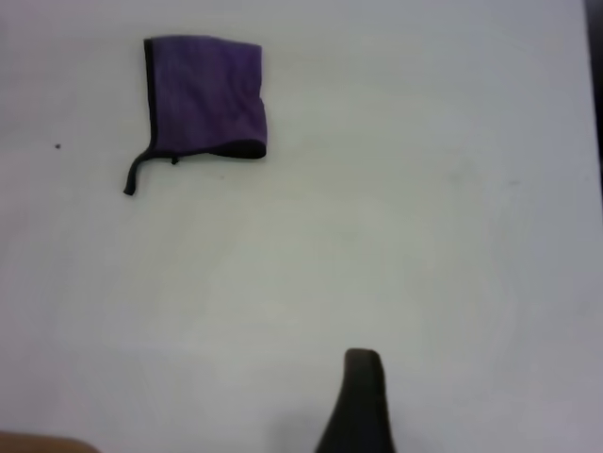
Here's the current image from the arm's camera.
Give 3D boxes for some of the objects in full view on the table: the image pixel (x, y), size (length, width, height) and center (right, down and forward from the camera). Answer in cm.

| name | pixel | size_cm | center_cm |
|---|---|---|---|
| purple cloth | [203, 92] | [14.6, 12.1, 2.1] | [-9.4, -10.5, 53.2] |

